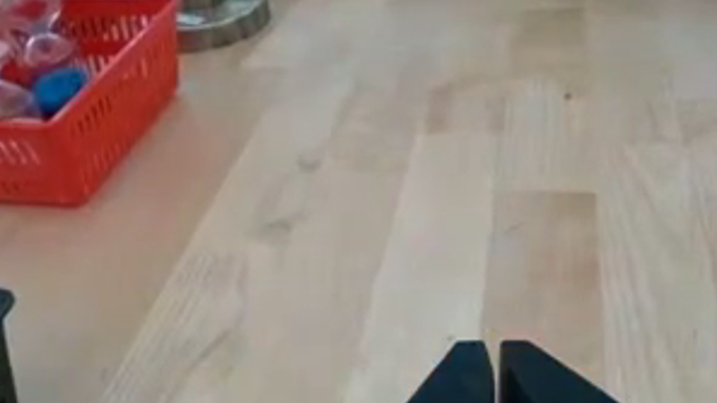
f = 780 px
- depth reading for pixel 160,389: 30.3 centimeters.
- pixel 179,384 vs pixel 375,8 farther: Pixel 375,8.
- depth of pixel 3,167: 39.7 centimeters.
